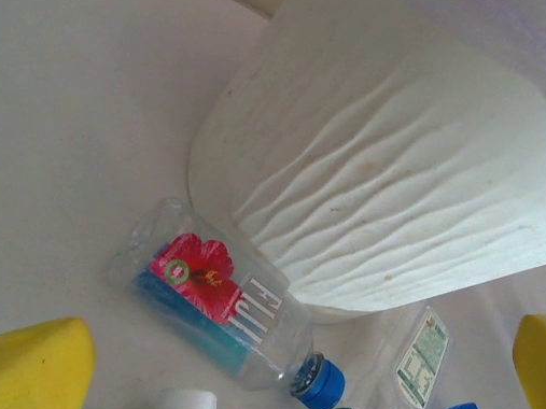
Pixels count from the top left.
With respect to the blue-capped bottle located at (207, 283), the fingertips show up on the right side of the frame.
The blue cap located at (322, 396) and the green-and-white label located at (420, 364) differ in distance from the gripper's fingertips, and the closer object is the blue cap.
The answer for where the blue cap located at (322, 396) is vertically in the image relative to the blue-capped bottle is down.
